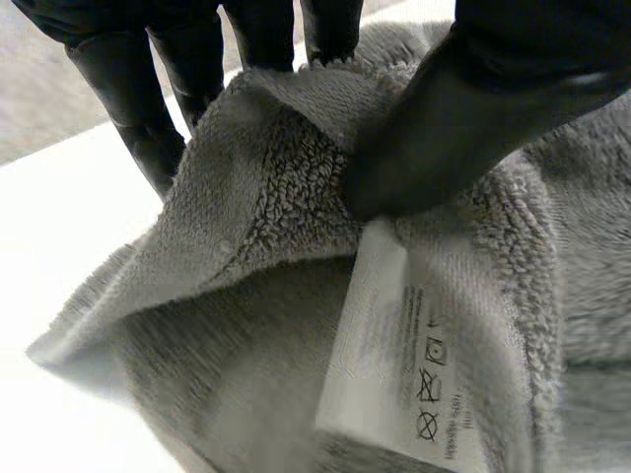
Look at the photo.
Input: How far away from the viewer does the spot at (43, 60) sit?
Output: 20.9 inches.
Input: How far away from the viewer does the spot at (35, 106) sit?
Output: 21.6 inches.
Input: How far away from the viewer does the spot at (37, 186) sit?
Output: 16.8 inches.
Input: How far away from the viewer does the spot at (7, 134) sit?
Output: 21.5 inches.
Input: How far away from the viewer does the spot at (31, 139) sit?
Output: 22.1 inches.
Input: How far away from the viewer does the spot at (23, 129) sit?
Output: 21.8 inches.
